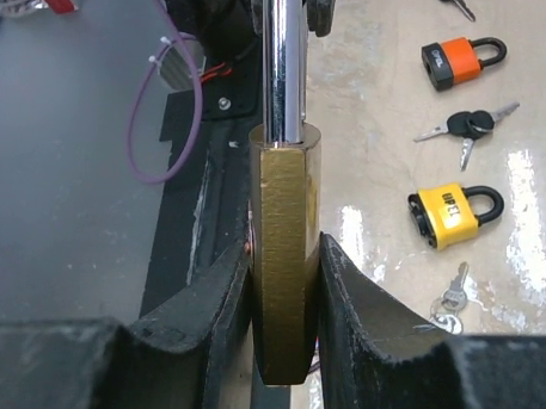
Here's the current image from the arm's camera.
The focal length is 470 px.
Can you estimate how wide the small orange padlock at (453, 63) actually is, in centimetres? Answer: 4.1 centimetres
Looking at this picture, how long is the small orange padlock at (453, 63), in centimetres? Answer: 7.6 centimetres
